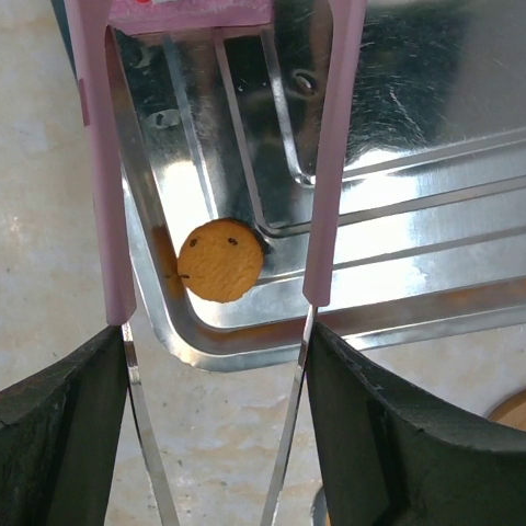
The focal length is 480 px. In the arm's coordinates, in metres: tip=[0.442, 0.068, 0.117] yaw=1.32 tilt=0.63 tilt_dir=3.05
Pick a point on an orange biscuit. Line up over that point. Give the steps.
Orange biscuit: at (221, 258)
Where the gripper would land: (241, 263)
Error right in the picture: about -0.010 m
Error up in the picture: about 0.003 m
Picture right, in the arm's axes = (cos(yaw), sin(yaw)) = (cos(1.32), sin(1.32)) = (0.248, 0.969)
Picture up, in the arm's axes = (-sin(yaw), cos(yaw)) = (-0.969, 0.248)
Move = error right * picture right + error up * picture up = -0.010 * (0.248, 0.969) + 0.003 * (-0.969, 0.248) = (-0.005, -0.009) m
New position = tip + move = (0.442, 0.068) + (-0.005, -0.009) = (0.437, 0.059) m
Length of the move = sqrt((-0.005)^2 + (-0.009)^2) = 0.010 m
Lined up to begin with (within 0.02 m)? 0.010 < 0.02, so yes
